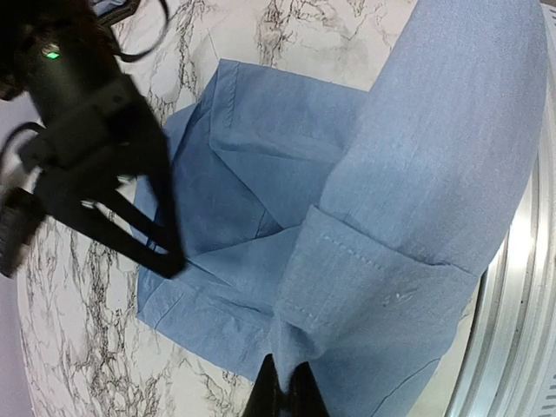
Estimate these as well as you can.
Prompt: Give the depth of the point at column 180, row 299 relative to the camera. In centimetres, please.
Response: 26.0 centimeters

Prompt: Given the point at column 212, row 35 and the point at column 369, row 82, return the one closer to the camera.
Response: The point at column 369, row 82

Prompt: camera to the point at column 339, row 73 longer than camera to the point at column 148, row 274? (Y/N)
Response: N

